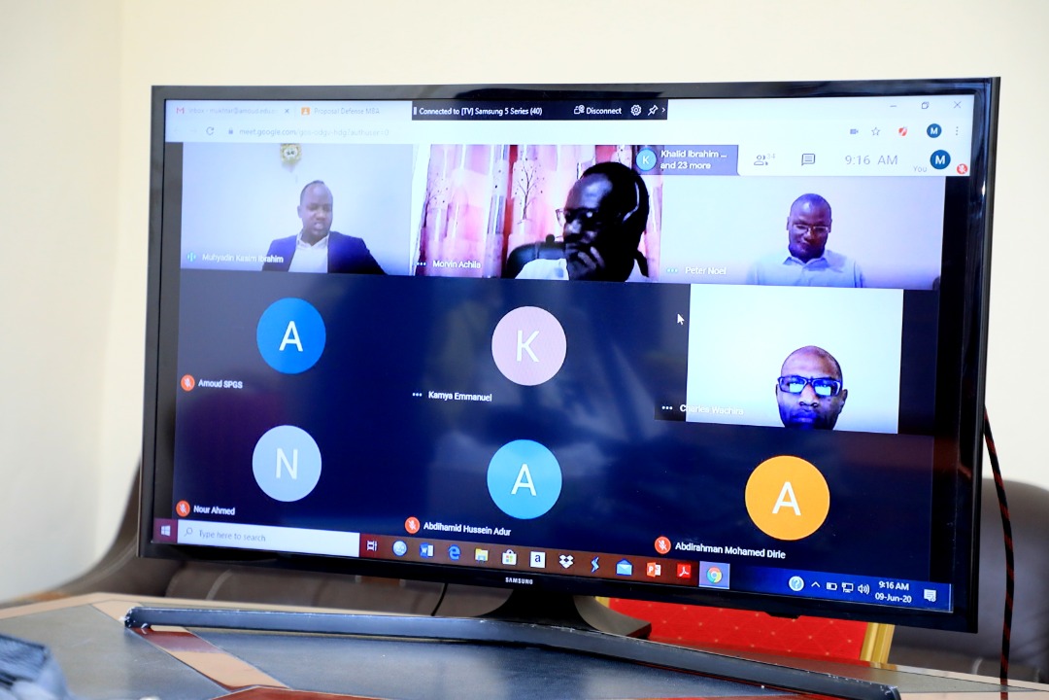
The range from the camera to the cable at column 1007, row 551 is 5 feet.
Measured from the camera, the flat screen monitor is 5 feet away.
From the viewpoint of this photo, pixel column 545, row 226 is 5 feet away.
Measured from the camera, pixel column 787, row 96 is 5 feet away.
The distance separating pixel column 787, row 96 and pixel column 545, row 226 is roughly 1 foot.
